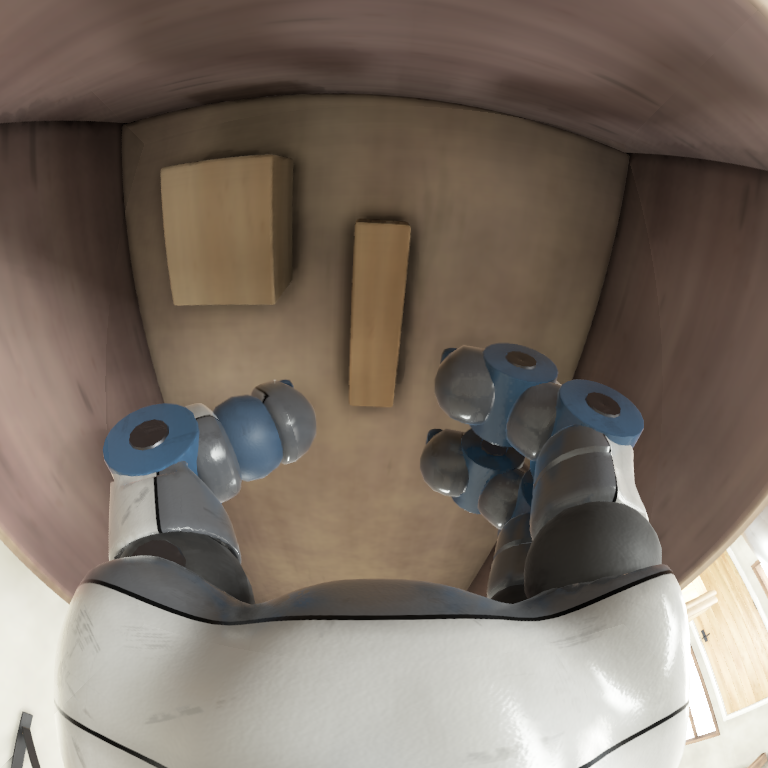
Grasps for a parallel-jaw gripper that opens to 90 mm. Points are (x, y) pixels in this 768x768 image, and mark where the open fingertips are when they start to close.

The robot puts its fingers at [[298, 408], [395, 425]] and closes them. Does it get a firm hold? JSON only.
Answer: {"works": false, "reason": "misses"}

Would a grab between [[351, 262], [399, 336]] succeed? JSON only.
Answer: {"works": false, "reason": "too_narrow"}

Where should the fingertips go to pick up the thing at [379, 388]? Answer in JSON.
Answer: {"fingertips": [[324, 313], [427, 319]]}

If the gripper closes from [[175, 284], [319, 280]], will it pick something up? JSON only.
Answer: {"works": true}

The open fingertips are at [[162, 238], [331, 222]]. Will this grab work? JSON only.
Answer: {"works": true}

